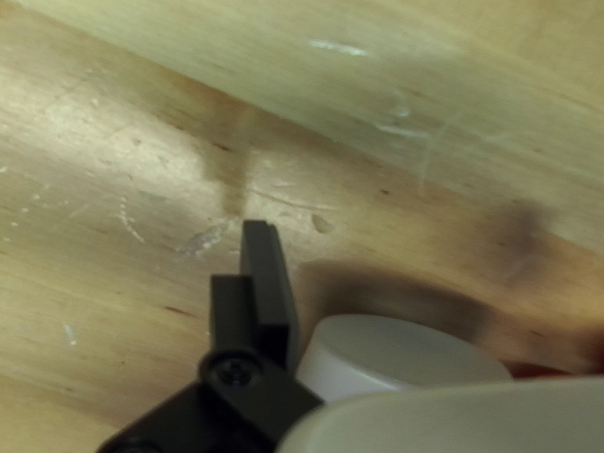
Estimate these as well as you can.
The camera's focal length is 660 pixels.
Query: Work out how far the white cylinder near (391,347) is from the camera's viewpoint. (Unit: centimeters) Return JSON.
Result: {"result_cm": 18}
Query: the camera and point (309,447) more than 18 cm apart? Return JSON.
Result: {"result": false}
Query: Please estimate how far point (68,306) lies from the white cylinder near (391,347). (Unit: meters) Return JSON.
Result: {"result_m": 0.09}
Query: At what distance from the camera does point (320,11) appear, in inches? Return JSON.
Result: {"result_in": 6}
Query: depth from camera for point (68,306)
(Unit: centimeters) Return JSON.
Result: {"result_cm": 18}
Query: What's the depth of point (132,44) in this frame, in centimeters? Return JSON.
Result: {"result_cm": 15}
